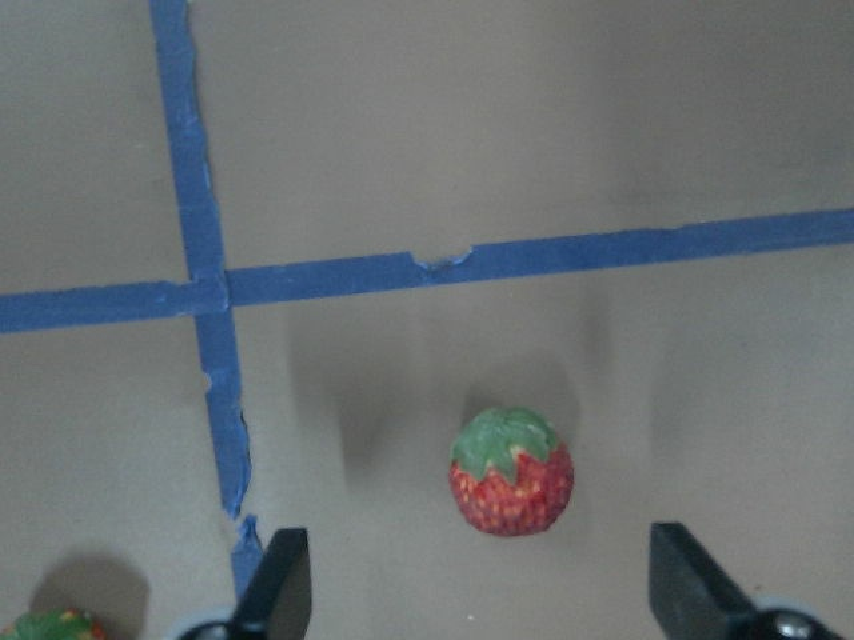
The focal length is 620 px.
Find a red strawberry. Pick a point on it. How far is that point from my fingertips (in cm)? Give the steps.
Where the fingertips would meet: at (476, 544), depth ~ 16.0 cm
Red strawberry: at (511, 476), depth ~ 15.0 cm
Forward = object depth - fingertip depth = 15.0 - 16.0 = -1.0 cm
Right of the fingertips ~ 0.8 cm
Down from the fingertips ~ -2.0 cm
Distance = sqrt(forward**2 + right**2 + down**2) = sqrt((-1.0)**2 + 0.8**2 + (-2.0)**2) = 2.4 cm
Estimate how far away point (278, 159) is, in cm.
16.1
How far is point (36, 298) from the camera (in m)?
0.161
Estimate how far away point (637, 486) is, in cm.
18.3
